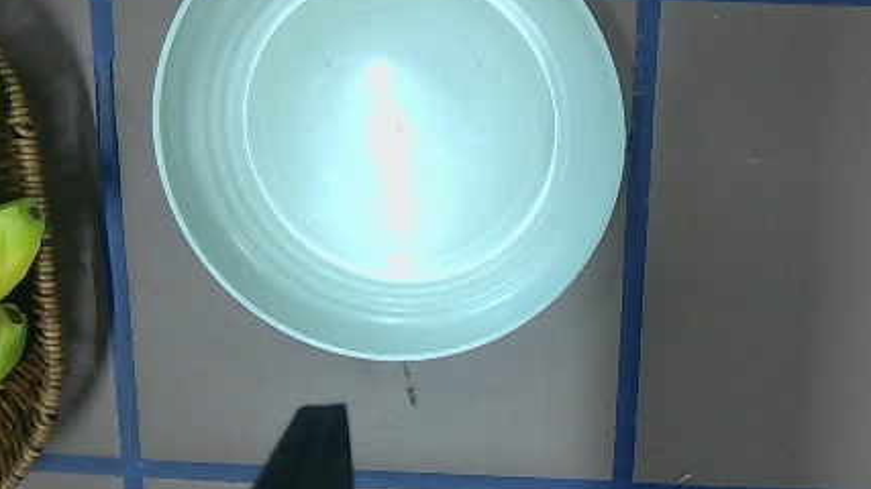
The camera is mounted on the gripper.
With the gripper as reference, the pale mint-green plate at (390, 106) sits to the left.
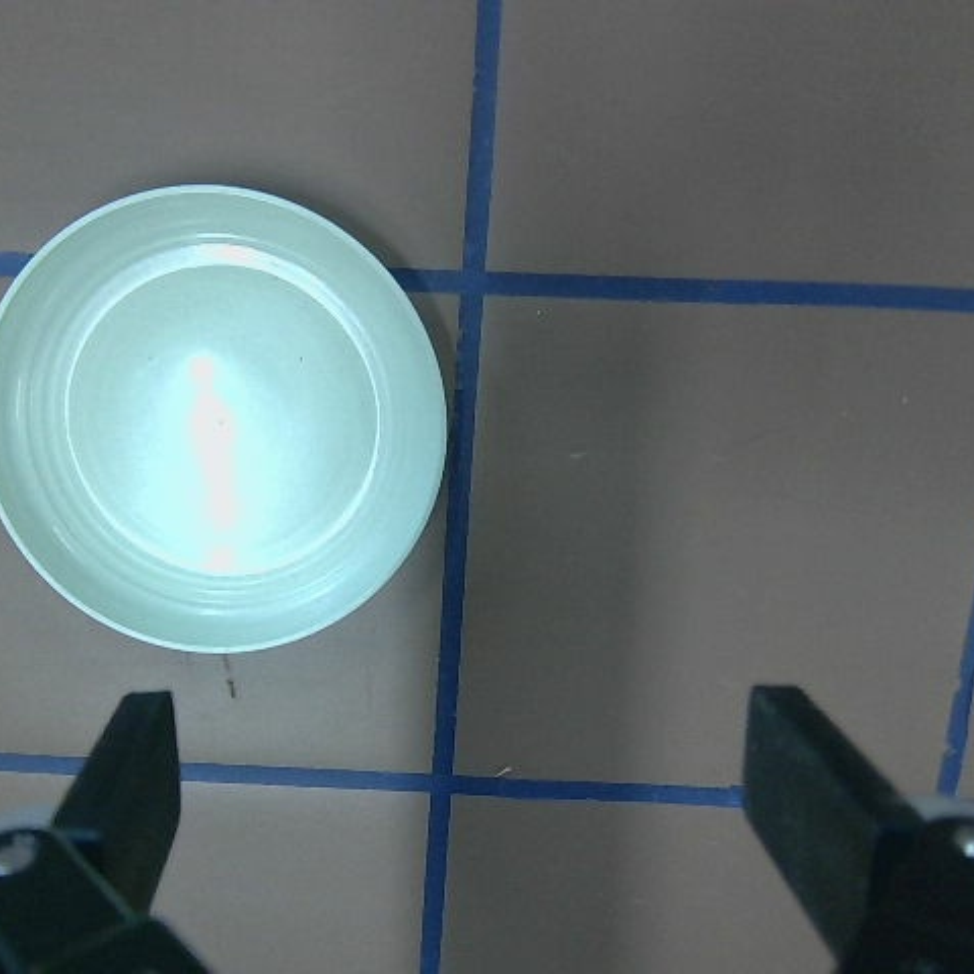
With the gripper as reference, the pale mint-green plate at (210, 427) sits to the left.
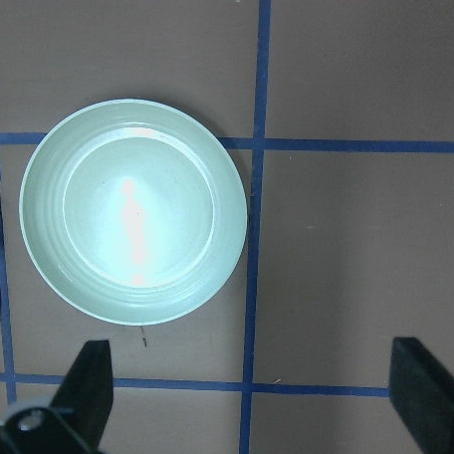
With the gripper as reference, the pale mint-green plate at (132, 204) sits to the left.
